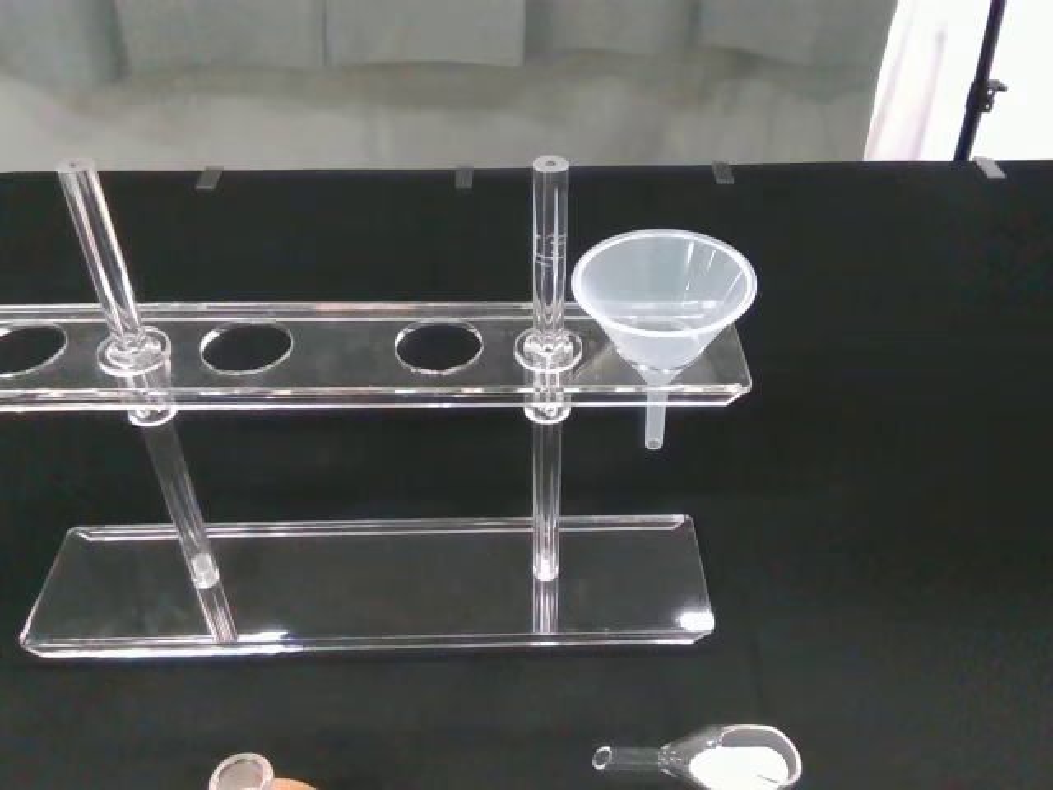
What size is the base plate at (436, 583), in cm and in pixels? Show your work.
Actual size ≈ 40.6 cm
Opposite edges: (42, 593), (703, 579)
Size in pixels = √((703 - 42)² + (593 - 579)²) = 661 px
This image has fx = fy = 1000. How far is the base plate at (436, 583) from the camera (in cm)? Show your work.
Depth = focal length · actual size / size in pixels = 1000 · 40.6 / 661 = 61.4 cm
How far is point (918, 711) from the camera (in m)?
0.563
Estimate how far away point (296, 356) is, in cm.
50.7
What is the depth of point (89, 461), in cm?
71.0
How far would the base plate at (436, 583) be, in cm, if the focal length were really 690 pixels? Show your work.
Depth = focal length · actual size / size in pixels = 690 · 40.6 / 661 = 42.4 cm
